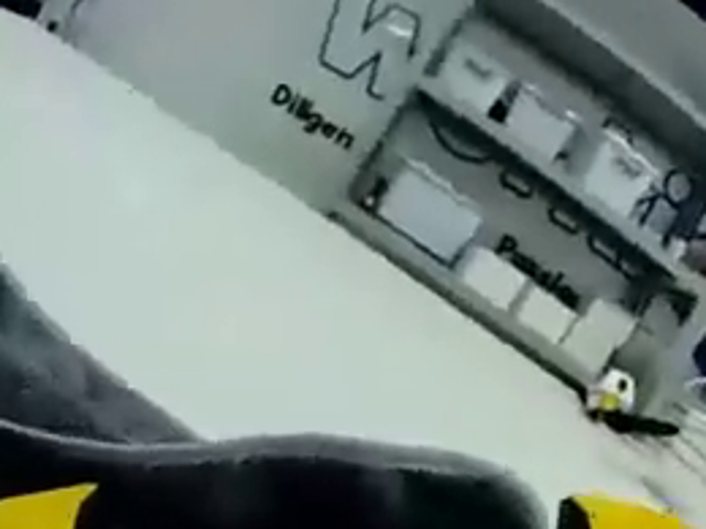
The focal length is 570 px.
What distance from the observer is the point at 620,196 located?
2.013 m

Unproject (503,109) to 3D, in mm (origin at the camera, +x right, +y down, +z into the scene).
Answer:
(626, -631, 2252)

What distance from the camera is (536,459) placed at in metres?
0.466

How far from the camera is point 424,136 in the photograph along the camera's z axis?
8.664 ft

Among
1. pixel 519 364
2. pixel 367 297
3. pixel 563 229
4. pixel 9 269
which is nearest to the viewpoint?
pixel 9 269

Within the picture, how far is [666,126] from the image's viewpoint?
2290mm

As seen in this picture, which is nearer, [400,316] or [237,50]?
[400,316]

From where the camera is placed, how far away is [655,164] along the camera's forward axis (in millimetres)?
2551

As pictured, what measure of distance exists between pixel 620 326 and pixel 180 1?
8.423ft

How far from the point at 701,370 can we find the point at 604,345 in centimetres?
93.5

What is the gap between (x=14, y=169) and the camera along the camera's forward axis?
0.319 meters

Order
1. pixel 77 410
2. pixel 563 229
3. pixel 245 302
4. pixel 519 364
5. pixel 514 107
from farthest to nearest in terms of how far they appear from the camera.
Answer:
pixel 563 229, pixel 514 107, pixel 519 364, pixel 245 302, pixel 77 410

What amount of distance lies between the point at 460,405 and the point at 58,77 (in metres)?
0.644

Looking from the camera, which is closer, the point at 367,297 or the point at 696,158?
the point at 367,297

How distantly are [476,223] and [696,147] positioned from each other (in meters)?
1.113

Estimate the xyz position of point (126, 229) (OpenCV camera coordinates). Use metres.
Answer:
(-0.152, -0.023, 0.364)

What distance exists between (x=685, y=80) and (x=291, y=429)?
2.979 meters

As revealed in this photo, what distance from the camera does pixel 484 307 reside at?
84.05 inches

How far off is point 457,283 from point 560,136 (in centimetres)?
71.2

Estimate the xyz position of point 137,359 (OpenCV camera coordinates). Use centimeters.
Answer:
(-9.2, 4.2, 23.3)

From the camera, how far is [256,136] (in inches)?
107.24

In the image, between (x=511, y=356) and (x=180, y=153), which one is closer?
(x=180, y=153)

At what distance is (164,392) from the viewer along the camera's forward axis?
0.736ft
